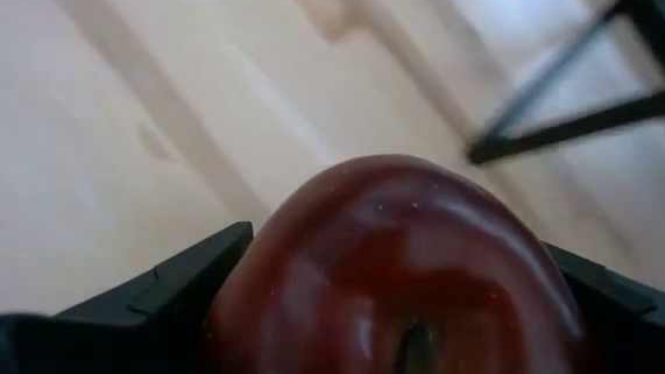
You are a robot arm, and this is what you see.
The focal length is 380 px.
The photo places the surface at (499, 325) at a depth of 61 mm.
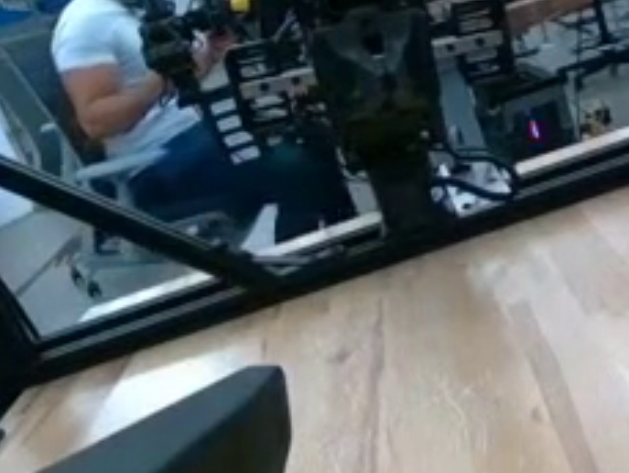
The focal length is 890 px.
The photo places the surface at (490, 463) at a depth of 418 mm.
